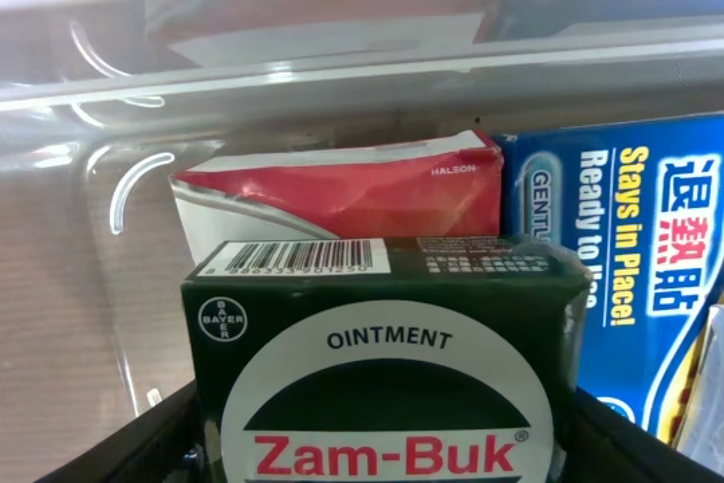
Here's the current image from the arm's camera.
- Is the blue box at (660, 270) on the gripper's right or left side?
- My answer: right.
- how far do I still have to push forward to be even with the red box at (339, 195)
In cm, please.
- 1.3 cm or so.
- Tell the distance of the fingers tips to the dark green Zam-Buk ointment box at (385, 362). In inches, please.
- Distance is 1.3 in.
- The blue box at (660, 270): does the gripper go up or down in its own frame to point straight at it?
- You'd move up.
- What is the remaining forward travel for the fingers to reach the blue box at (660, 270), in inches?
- 0.5 in in the pointing direction.
